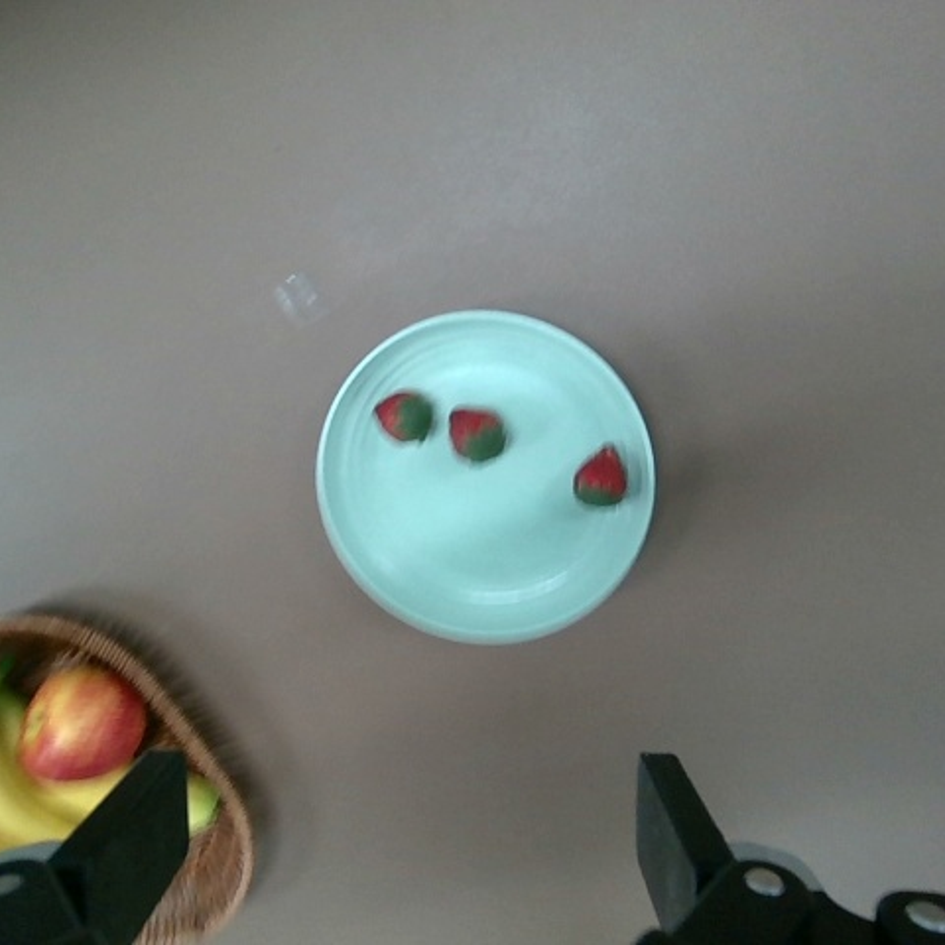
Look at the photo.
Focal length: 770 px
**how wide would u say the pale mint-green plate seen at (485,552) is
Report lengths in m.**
~0.196m.

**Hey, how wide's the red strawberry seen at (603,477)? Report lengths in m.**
~0.028m.

